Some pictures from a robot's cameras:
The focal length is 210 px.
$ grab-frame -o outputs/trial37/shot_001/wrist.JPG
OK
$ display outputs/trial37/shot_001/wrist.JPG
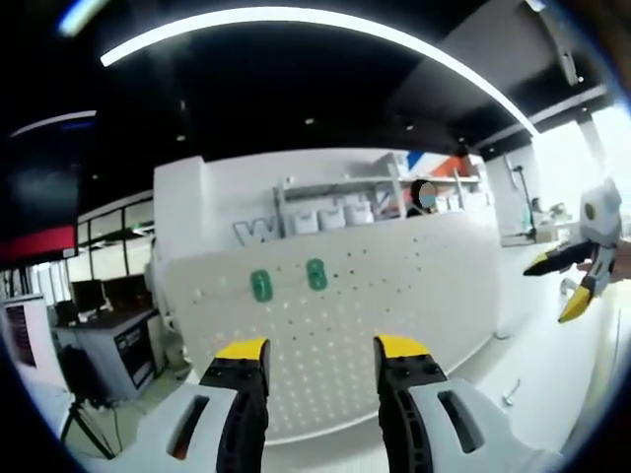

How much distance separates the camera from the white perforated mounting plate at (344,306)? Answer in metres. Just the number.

0.30

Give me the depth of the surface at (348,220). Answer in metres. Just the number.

2.38

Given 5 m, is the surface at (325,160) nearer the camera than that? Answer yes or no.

Yes.

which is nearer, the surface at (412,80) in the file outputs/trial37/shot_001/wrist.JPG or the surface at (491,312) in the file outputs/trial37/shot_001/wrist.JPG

surface at (491,312) in the file outputs/trial37/shot_001/wrist.JPG

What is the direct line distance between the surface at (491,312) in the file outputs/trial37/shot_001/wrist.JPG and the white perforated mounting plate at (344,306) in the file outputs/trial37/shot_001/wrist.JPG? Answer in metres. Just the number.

0.46

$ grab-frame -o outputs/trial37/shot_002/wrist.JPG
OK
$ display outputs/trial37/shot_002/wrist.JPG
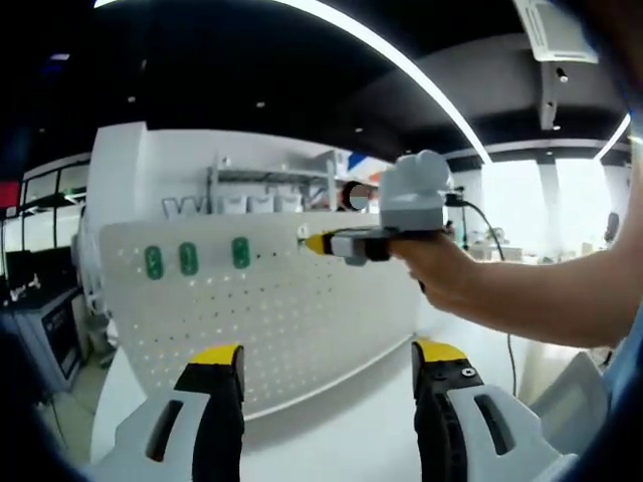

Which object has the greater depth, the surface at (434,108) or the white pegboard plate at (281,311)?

surface at (434,108)

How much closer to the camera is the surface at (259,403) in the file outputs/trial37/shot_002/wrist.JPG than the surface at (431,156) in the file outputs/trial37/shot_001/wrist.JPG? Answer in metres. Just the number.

3.24

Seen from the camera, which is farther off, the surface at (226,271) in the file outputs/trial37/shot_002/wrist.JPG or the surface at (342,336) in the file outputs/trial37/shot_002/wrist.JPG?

surface at (342,336) in the file outputs/trial37/shot_002/wrist.JPG

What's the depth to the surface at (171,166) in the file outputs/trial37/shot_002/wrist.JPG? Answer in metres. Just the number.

2.03

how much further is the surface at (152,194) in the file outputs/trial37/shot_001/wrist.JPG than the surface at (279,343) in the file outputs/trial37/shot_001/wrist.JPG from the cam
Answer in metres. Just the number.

2.34

